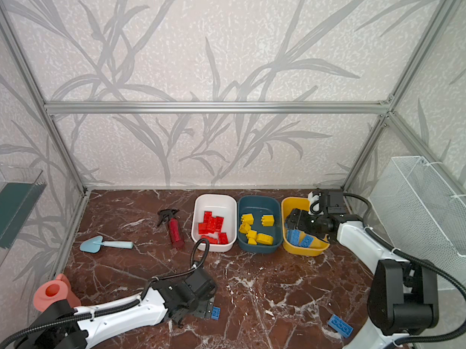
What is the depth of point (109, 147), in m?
1.106
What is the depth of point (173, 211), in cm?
112.0
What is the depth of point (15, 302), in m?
0.848
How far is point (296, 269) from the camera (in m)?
0.980
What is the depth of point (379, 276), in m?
0.502
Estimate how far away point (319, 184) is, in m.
1.272
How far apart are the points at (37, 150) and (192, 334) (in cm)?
80.4
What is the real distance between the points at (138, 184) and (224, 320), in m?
0.711
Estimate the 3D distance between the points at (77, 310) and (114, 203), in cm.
76.7
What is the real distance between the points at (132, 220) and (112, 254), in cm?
16.5
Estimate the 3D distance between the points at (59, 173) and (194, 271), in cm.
76.0
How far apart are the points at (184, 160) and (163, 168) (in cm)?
10.2
